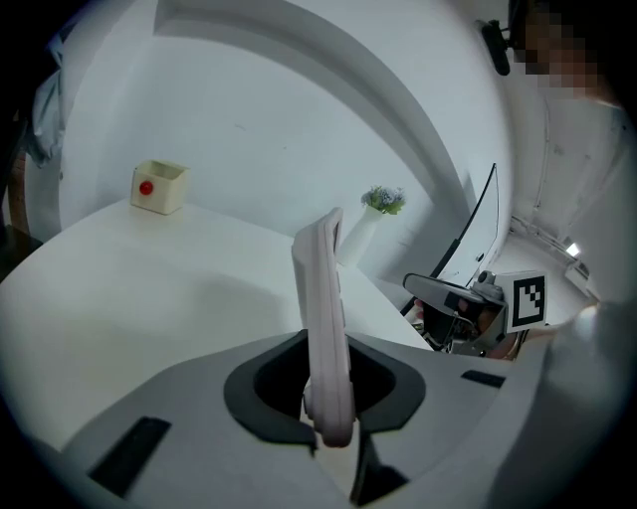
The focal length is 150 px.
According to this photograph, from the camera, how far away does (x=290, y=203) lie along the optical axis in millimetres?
585

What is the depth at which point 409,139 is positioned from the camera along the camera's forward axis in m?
0.580

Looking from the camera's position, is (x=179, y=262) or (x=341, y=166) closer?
(x=179, y=262)

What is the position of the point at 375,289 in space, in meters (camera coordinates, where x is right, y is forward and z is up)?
(0.205, 0.512, -0.125)

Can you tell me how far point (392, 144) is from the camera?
1.886ft

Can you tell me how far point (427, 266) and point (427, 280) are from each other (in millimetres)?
1423

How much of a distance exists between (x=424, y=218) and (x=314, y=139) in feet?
2.881

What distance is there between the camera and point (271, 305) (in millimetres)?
231

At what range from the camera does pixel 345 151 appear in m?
0.541

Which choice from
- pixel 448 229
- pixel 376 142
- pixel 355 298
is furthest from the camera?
pixel 448 229

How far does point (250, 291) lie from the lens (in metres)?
0.233

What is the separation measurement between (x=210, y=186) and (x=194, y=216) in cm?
19.8

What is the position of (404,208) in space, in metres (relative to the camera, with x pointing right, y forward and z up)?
(0.508, 0.796, 0.277)

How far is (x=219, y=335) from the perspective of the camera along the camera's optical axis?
144mm

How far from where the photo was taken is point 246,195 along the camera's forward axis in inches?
20.12

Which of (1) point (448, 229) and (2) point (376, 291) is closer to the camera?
(2) point (376, 291)

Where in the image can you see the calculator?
(325, 308)

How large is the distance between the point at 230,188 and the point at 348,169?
0.481 metres
